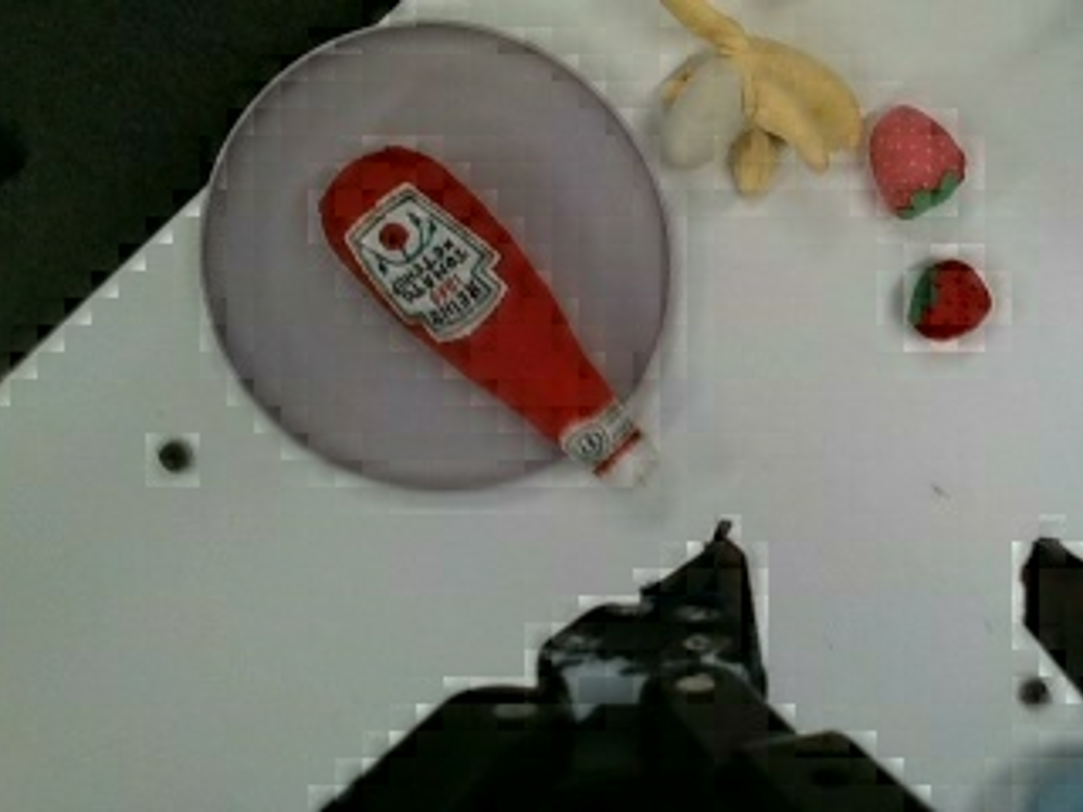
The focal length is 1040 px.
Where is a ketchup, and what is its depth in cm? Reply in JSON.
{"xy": [478, 306], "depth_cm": 49.5}
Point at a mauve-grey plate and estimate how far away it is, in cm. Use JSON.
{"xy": [296, 187], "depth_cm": 50.5}
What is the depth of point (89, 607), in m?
0.546
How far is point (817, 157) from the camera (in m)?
0.535
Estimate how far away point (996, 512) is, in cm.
56.9
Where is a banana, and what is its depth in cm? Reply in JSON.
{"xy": [769, 103], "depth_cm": 52.4}
